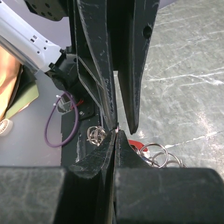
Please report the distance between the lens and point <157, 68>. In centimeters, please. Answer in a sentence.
From the viewpoint of this photo, point <157, 68> is 49.8 cm away.
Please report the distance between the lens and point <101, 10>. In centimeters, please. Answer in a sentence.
From the viewpoint of this photo, point <101, 10> is 12.6 cm away.
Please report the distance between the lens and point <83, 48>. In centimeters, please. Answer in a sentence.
From the viewpoint of this photo, point <83, 48> is 16.5 cm away.
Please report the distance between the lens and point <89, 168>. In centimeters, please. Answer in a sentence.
From the viewpoint of this photo, point <89, 168> is 7.5 cm away.
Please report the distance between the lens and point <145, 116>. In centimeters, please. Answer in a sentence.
From the viewpoint of this photo, point <145, 116> is 43.6 cm away.
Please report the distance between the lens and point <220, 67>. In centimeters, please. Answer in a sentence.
From the viewpoint of this photo, point <220, 67> is 40.7 cm away.
